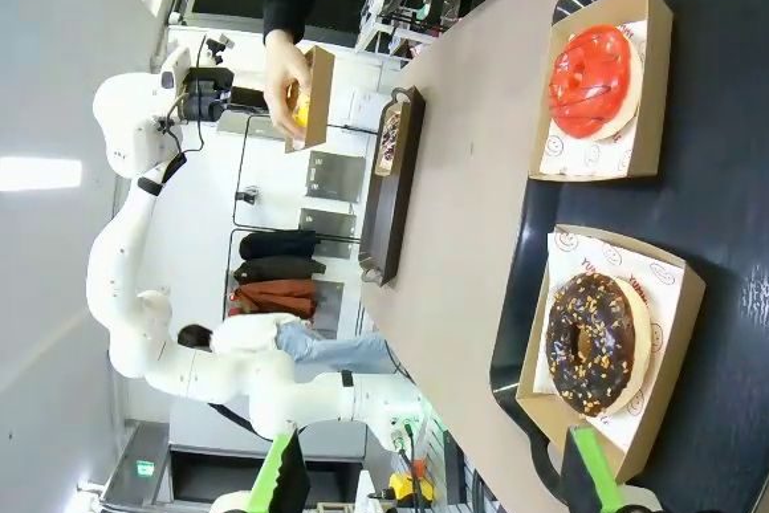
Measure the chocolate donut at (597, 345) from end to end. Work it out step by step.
Real span ≈ 9.1 cm
Endpoints: (597, 273), (597, 415)
Span in the image = 415 - 273 = 142 px
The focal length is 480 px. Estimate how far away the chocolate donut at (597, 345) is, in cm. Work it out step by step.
Depth = focal length × real span / span in the image = 480 × 9.1 / 142 = 30.8 cm
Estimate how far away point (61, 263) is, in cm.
243.3
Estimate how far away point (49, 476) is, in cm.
231.5
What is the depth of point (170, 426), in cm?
393.7
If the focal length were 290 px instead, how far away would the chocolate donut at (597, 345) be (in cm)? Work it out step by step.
Depth = focal length × real span / span in the image = 290 × 9.1 / 142 = 18.6 cm
